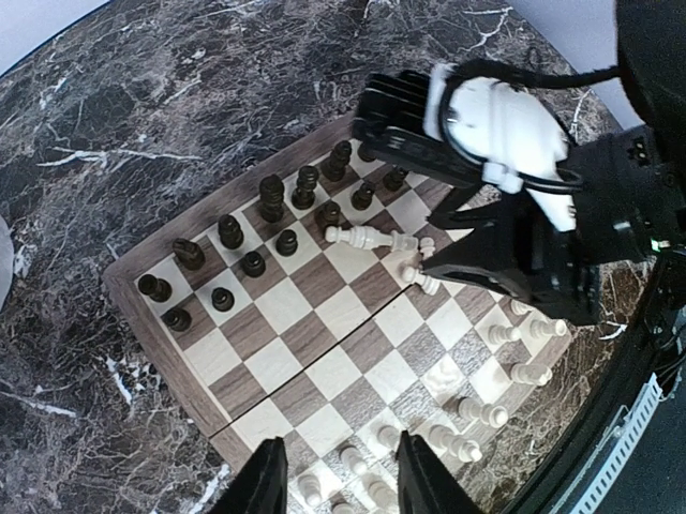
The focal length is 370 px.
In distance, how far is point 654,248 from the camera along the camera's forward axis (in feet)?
0.365

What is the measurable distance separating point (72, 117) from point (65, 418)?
0.277 meters

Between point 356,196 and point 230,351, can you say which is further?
point 356,196

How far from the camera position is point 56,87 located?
0.283 metres

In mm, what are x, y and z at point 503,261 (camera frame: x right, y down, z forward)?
(70, 1, 142)

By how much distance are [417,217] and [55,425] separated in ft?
1.141

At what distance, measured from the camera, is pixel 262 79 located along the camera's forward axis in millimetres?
321

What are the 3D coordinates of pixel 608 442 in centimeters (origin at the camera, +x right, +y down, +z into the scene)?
(30.6, 20.5, 29.4)

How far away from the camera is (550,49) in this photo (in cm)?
42.3

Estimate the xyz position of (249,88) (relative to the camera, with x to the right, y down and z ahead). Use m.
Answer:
(-0.080, -0.161, 0.316)

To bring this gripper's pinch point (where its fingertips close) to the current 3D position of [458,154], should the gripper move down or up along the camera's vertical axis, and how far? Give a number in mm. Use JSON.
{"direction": "up", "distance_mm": 88}

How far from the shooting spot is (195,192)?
28.6 cm

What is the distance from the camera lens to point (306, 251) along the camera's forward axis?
264mm

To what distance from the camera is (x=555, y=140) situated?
129 mm

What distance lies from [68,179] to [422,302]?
32.4 cm

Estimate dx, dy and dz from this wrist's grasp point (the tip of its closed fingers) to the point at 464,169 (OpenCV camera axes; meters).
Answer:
(0.046, -0.087, 0.035)

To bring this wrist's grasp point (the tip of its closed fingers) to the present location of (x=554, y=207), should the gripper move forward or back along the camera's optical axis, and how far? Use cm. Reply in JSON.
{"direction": "forward", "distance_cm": 2.8}

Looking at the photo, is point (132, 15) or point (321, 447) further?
point (132, 15)

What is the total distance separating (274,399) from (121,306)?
0.128m

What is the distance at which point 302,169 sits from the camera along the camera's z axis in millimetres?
228

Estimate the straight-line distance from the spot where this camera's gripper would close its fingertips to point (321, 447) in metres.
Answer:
0.162

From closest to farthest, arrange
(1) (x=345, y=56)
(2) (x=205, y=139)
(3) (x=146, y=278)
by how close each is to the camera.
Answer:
(3) (x=146, y=278)
(2) (x=205, y=139)
(1) (x=345, y=56)

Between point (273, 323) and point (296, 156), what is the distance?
0.129 m

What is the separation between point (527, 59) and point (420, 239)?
0.345 m

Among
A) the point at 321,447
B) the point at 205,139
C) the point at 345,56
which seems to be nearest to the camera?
the point at 321,447

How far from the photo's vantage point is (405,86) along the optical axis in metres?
0.124

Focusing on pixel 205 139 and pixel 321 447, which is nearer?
pixel 321 447
